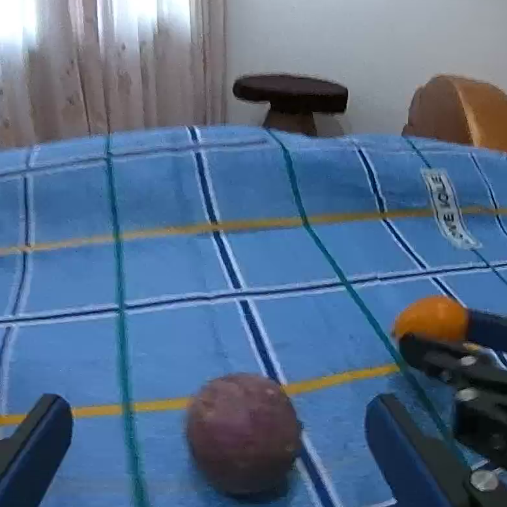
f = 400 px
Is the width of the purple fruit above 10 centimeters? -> no
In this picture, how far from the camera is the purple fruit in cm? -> 14.0
